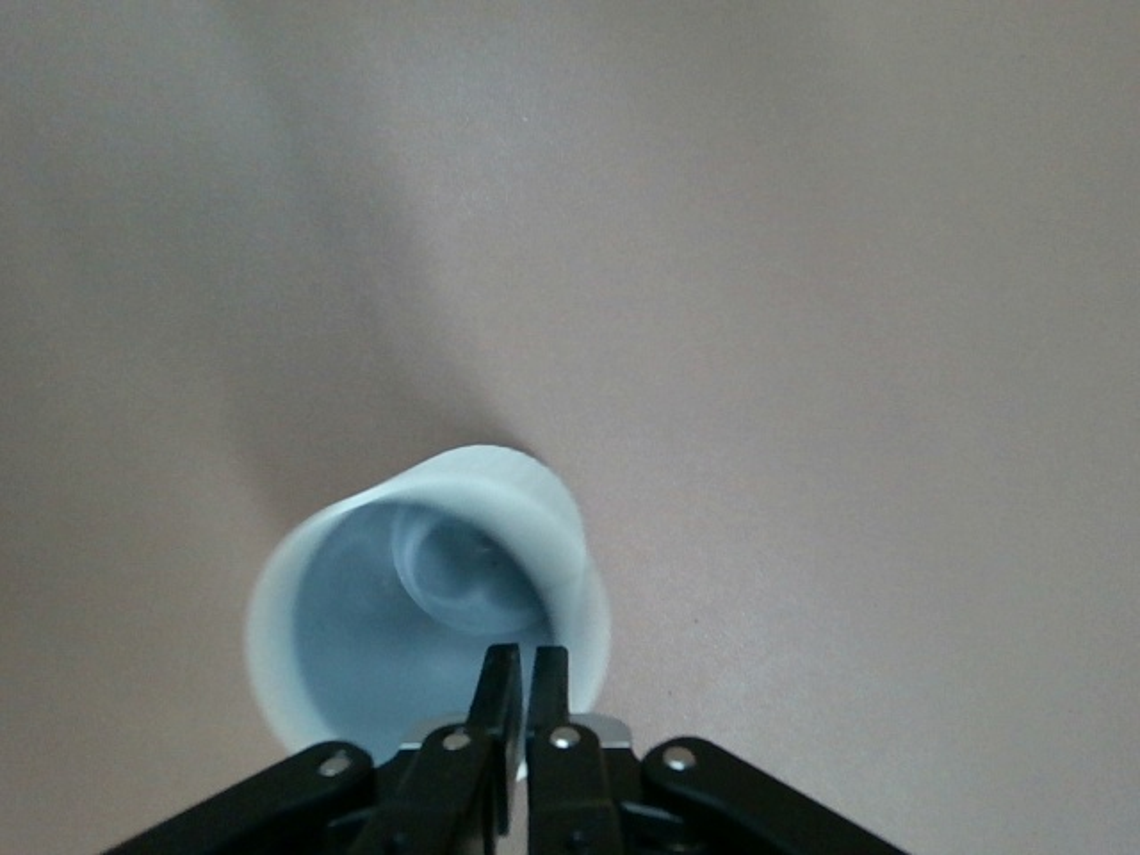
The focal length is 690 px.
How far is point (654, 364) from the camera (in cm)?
27.0
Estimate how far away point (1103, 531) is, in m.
0.288
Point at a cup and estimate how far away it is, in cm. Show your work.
Location: (358, 624)
Endpoints: (247, 647), (593, 562)
Size in the image = √((593 - 247)² + (647 - 562)²) = 356 px
True size ≈ 11.9 cm
Depth = focal length · true size / size in the image = 690 · 11.9 / 356 = 23.1 cm
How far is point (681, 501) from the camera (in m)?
0.272
